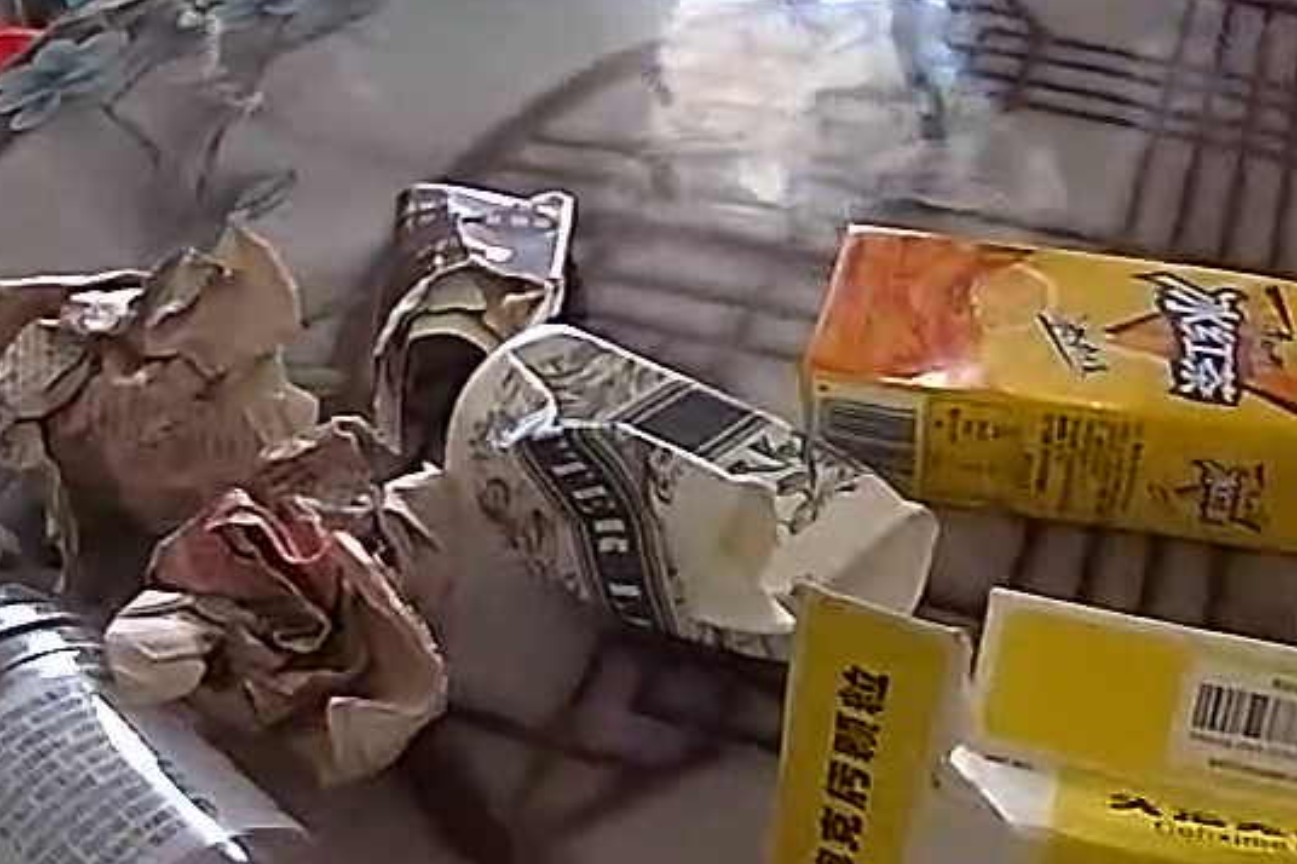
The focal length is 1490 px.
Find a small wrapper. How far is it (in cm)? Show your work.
Position in the image: (640, 485)
Edges: (631, 625), (734, 398)
Span in the image = √((734 − 631)² + (625 − 398)²) = 249 px
True span ≈ 5.2 cm
Distance from the camera = focal length × true span ÷ span in the image = 1490 × 5.2 ÷ 249 = 31.1 cm
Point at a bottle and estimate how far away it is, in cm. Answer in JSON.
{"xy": [35, 802], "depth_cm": 21.7}
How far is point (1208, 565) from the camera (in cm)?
32.9
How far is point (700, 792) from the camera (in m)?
0.29
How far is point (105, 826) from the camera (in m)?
0.21
